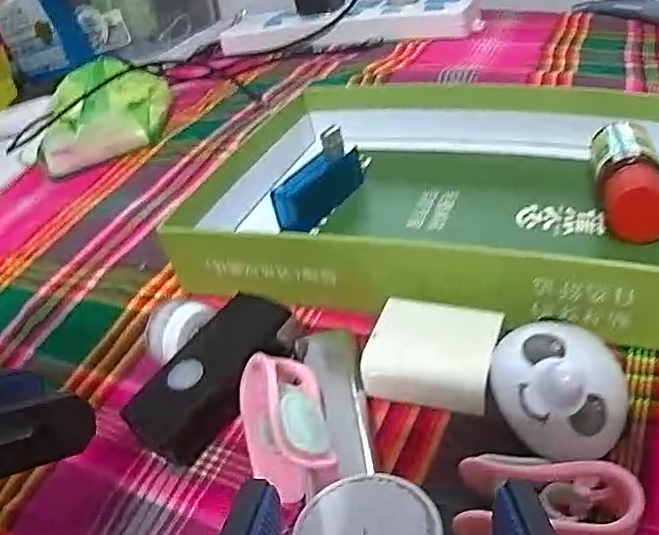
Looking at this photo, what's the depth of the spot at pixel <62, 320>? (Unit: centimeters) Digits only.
27.4
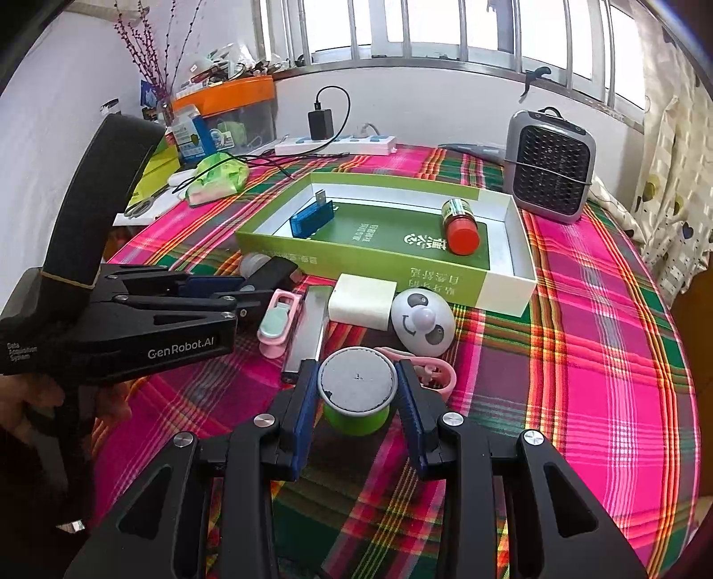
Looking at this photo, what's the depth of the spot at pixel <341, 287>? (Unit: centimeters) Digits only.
17.9
